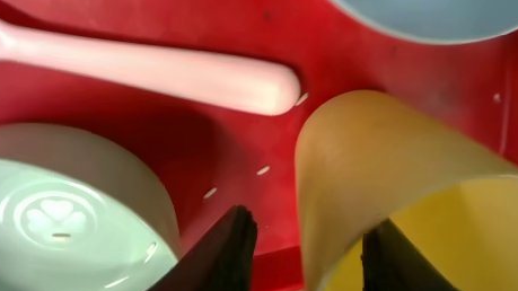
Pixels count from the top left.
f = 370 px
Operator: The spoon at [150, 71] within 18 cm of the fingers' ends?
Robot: yes
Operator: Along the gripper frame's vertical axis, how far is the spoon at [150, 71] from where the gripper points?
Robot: up by 2.0 cm
